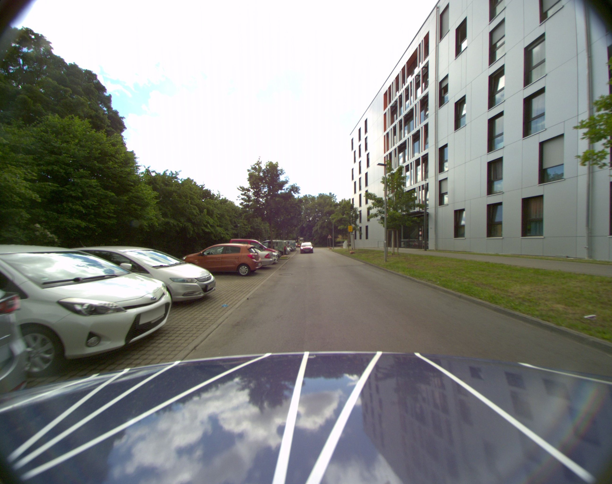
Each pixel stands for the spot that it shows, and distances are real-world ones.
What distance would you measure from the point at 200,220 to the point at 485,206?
22.3m

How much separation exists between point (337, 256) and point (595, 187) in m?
16.5

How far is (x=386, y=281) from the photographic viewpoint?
8.70m

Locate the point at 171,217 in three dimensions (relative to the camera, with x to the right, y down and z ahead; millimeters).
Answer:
(-11012, -2151, 17430)

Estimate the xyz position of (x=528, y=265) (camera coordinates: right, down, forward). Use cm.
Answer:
(888, 84, 861)

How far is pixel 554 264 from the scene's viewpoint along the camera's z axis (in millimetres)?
8511

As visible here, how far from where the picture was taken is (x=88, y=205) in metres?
9.96

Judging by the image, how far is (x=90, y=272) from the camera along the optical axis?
12.3ft

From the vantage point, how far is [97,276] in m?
3.73

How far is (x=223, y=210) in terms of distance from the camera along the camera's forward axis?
3021 cm

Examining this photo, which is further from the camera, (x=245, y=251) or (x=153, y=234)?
(x=153, y=234)

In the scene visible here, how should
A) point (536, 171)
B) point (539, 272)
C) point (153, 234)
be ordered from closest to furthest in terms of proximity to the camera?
1. point (539, 272)
2. point (536, 171)
3. point (153, 234)

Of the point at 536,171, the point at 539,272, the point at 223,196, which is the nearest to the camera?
the point at 539,272

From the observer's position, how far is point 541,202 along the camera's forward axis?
11.7 metres

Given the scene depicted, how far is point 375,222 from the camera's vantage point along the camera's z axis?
31.1m

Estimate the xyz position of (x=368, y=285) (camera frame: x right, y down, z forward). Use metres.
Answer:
(2.31, 1.53, 8.09)

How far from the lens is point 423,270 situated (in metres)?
9.84

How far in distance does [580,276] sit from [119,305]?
1114 cm

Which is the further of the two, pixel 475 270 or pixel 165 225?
pixel 165 225

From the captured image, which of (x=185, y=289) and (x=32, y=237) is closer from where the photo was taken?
(x=185, y=289)

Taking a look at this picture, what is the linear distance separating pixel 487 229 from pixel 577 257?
4.69 m

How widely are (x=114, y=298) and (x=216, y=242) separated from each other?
25.2m

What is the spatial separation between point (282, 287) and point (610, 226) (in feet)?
45.2
